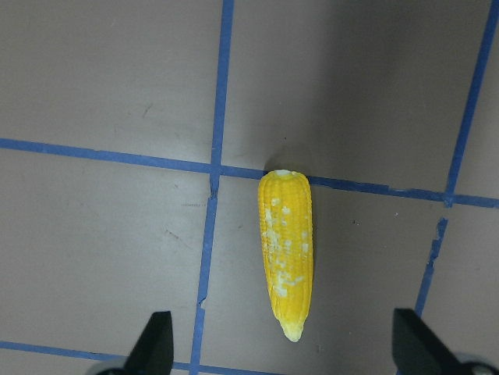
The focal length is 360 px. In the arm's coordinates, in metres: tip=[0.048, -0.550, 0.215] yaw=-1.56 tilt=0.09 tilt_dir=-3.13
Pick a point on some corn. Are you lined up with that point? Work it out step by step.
Corn: pixel (284, 199)
Where the gripper would land: (266, 214)
Gap right in the image ≈ 0.016 m
Gap up in the image ≈ 0.015 m
Image right, in the arm's axes = (cos(yaw), sin(yaw)) = (cos(-1.56), sin(-1.56)) = (0.011, -1.000)
Image up, in the arm's axes = (-sin(yaw), cos(yaw)) = (1.000, 0.011)
Move = gap right × image right + gap up × image up = 0.016 × (0.011, -1.000) + 0.015 × (1.000, 0.011) = (0.015, -0.016) m
Target = tip + move = (0.048, -0.550) + (0.015, -0.016) = (0.063, -0.566) m
Length of the move = √(0.015² + (-0.016)²) = 0.022 m
Lined up (within 0.02 m)? 0.022 ≥ 0.02, so no
